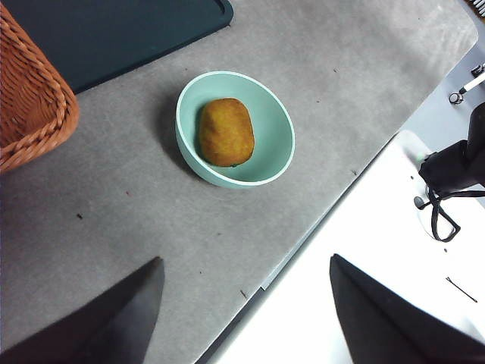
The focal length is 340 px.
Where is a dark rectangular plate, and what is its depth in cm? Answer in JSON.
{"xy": [114, 34], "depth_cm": 35.7}
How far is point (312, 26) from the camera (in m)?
0.516
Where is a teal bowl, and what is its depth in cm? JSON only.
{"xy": [279, 133], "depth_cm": 36.0}
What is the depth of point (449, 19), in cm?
73.1
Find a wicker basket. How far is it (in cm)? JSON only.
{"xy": [26, 98], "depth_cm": 26.8}
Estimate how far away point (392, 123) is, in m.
0.514
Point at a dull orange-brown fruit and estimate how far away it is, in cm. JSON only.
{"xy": [225, 131], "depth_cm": 32.4}
